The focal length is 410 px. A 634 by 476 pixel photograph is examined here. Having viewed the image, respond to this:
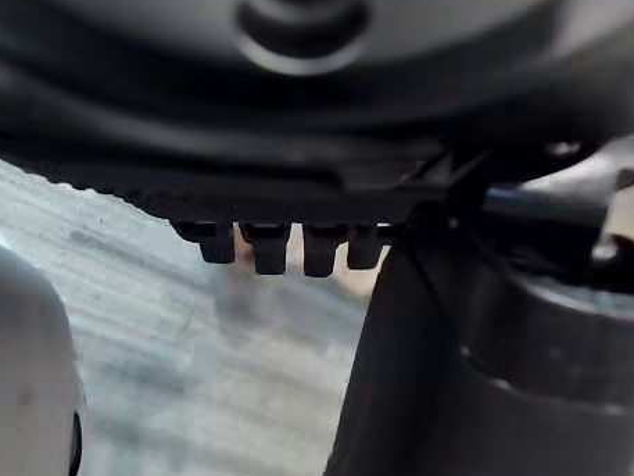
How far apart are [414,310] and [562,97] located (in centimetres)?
3.0

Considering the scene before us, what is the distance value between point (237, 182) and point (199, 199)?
0.043 feet

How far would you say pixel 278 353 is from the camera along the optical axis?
0.634 metres

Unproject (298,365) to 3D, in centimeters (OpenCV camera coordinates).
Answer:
(-2.9, 20.7, 64.5)

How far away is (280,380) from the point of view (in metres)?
0.627

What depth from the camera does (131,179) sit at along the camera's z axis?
2.46 inches

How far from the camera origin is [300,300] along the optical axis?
669mm

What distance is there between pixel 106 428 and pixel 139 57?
60.1 cm

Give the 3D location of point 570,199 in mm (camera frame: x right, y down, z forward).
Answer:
(30, -4, 51)

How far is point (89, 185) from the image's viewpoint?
6.6 centimetres

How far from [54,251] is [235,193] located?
22.71 inches

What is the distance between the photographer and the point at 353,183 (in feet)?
0.200

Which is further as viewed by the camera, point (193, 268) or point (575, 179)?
point (193, 268)

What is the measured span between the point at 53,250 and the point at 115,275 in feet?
0.267

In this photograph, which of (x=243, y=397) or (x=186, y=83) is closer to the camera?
(x=186, y=83)

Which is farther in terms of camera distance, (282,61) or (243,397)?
(243,397)

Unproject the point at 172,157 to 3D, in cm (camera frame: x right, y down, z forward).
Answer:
(-2.0, -1.1, 5.7)

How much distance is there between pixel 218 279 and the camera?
2.032 ft

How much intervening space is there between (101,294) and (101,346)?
70 mm

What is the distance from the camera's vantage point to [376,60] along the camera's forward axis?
4.9 cm

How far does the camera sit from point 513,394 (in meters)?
0.048
